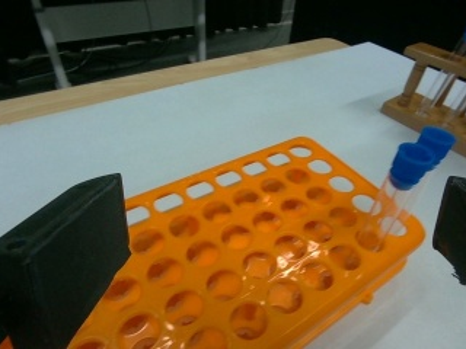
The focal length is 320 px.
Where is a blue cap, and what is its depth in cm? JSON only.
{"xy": [414, 157], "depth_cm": 15.0}
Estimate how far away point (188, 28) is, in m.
2.15
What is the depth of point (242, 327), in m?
0.15
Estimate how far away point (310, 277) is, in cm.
17.3
